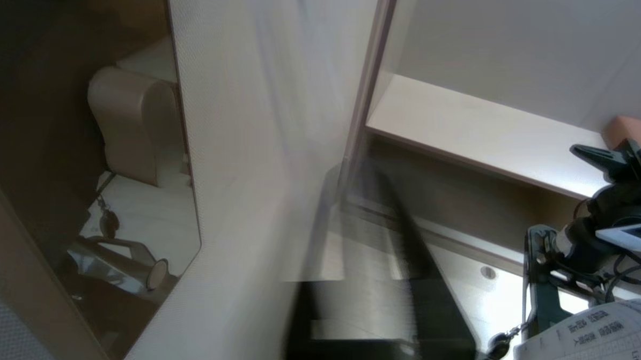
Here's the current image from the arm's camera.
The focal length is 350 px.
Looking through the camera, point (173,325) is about 26.9 centimetres away.
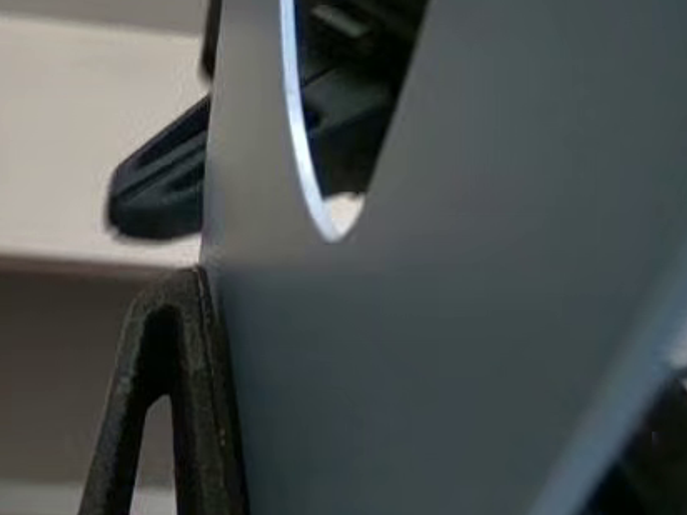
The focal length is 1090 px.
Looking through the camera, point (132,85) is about 119.2 centimetres away.
